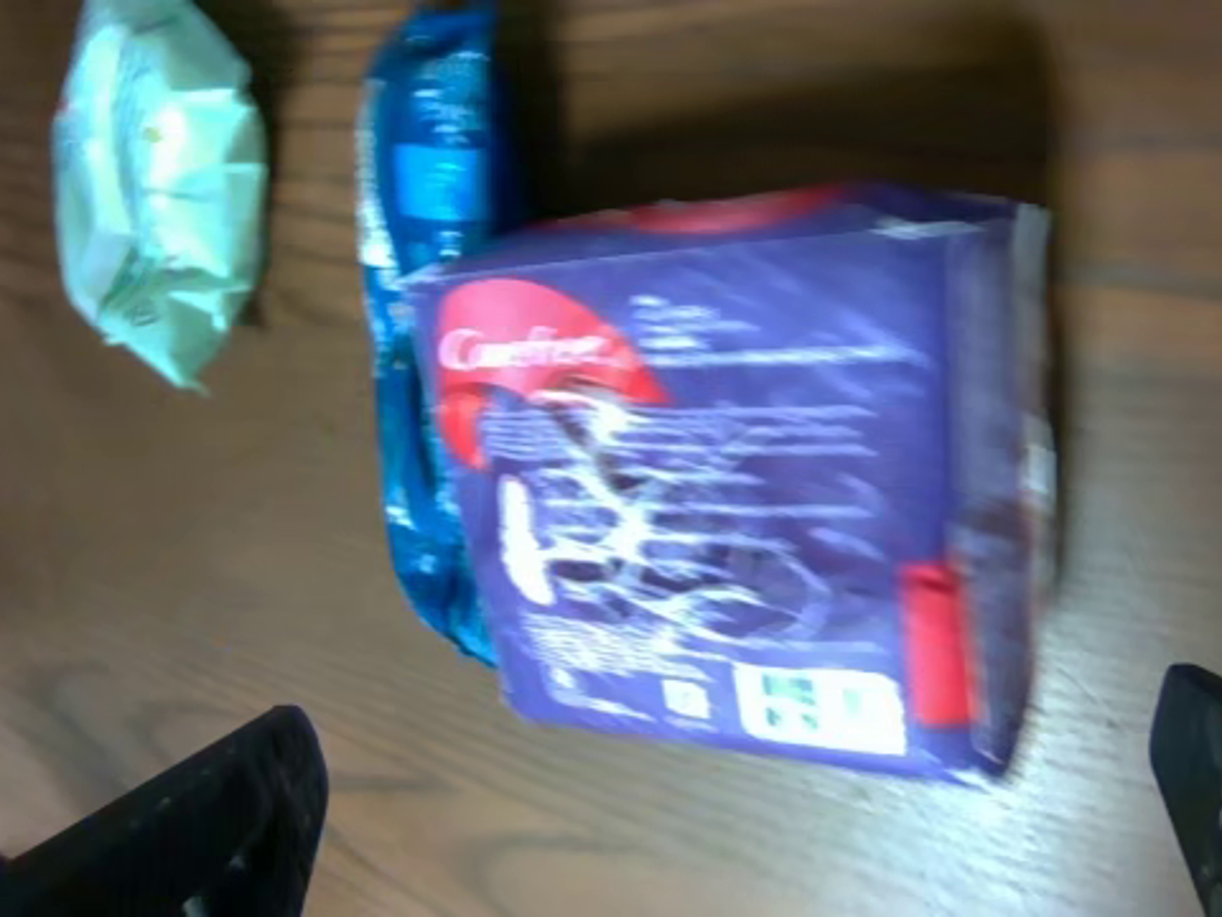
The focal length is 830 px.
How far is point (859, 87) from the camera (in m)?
0.184
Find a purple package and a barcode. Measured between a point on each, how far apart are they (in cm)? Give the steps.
Purple package: at (734, 380), depth: about 15.6 cm
Barcode: at (831, 709), depth: about 17.2 cm
Gap in the image plane: about 7.0 cm
Depth gap = 17.2 - 15.6 = 1.6 cm
Distance = sqrt(gap in the image plane^2 + depth gap^2) = sqrt(7.0^2 + 1.6^2) = 7.2 cm
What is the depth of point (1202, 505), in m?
0.181
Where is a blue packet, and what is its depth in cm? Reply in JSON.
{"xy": [434, 177], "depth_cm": 19.8}
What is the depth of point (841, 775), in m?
0.244
